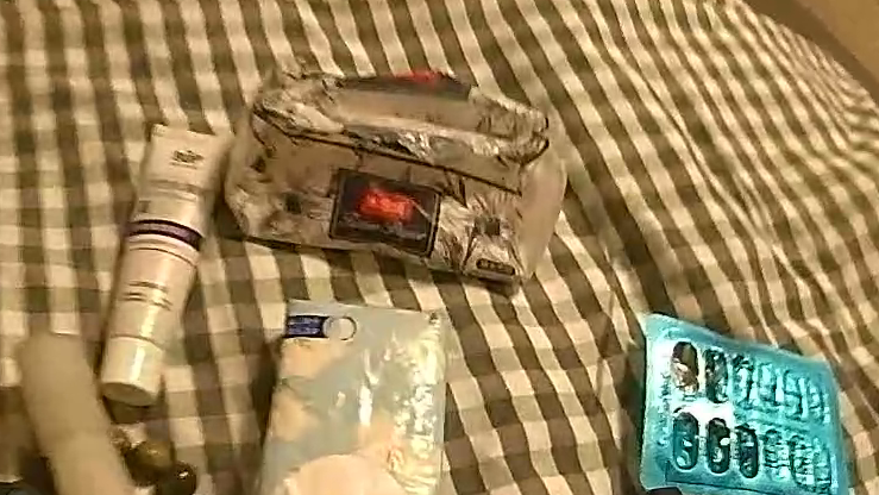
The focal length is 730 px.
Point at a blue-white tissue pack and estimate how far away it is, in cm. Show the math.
Pixel: (353, 424)
Edges: (267, 421), (444, 437)
Apparent size = sqrt((444 - 267)^2 + (437 - 421)^2) = 178 px
Actual size: about 5.1 cm
Depth = focal length * actual size / apparent size = 730 * 5.1 / 178 = 20.9 cm
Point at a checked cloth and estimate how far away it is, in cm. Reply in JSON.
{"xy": [657, 138], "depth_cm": 30.7}
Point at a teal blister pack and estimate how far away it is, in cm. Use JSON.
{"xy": [740, 418], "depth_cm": 23.4}
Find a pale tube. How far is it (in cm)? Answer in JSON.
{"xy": [92, 471], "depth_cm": 19.5}
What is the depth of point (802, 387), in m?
0.242
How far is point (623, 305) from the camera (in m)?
0.268
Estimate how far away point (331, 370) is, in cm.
21.6
